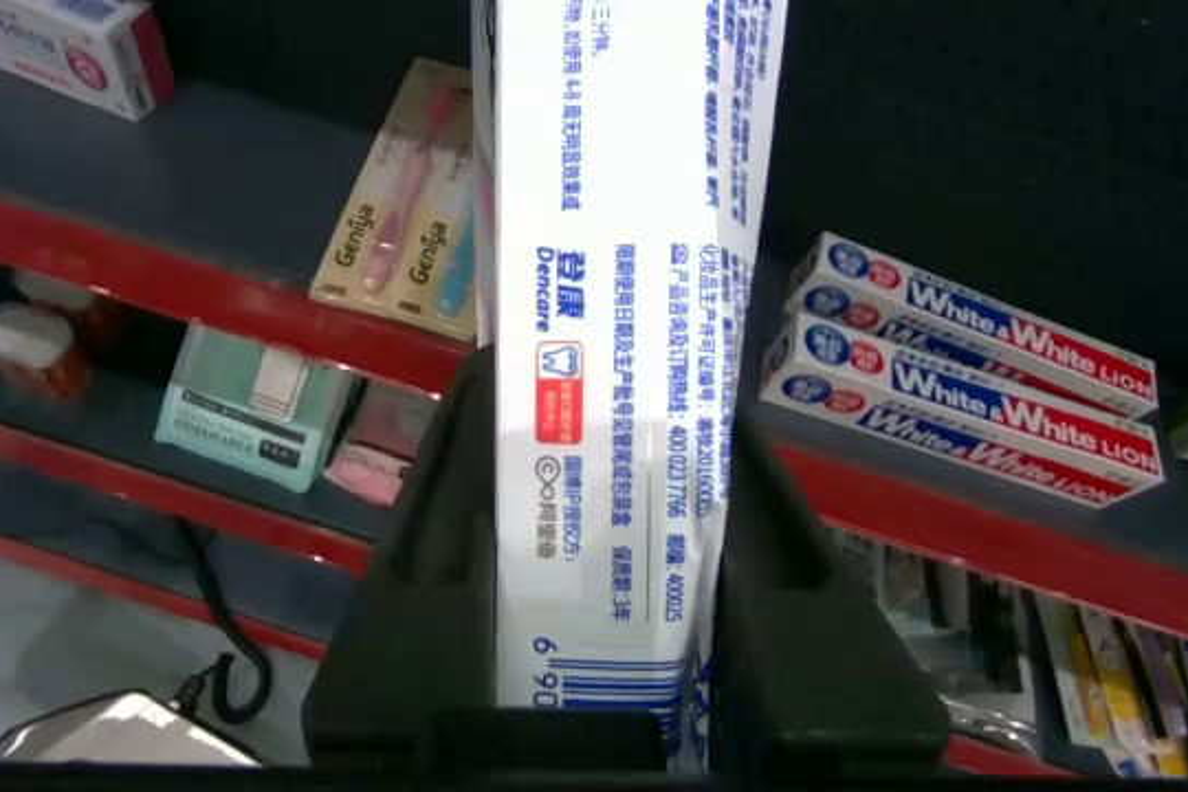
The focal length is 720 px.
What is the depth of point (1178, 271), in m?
0.533
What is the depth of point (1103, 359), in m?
0.416
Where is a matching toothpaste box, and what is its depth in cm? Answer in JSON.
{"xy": [856, 381], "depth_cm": 38.2}
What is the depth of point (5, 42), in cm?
45.0
